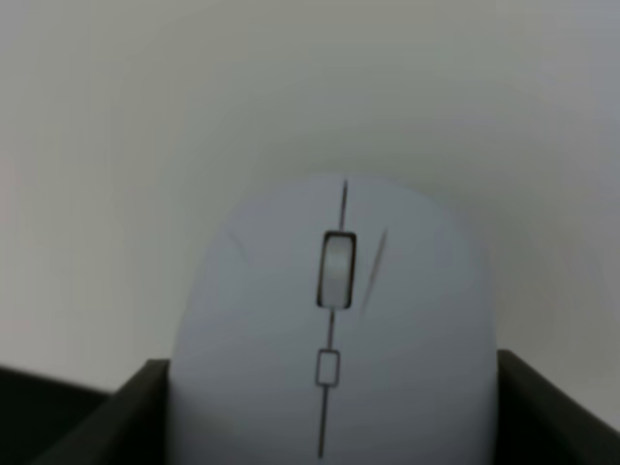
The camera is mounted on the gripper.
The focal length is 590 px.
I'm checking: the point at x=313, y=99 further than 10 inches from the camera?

nope

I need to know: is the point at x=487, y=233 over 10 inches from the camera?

nope

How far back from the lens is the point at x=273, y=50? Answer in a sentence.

The point at x=273, y=50 is at a depth of 8.2 inches.

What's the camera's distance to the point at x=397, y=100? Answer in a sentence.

Seen from the camera, the point at x=397, y=100 lies at a depth of 8.3 inches.

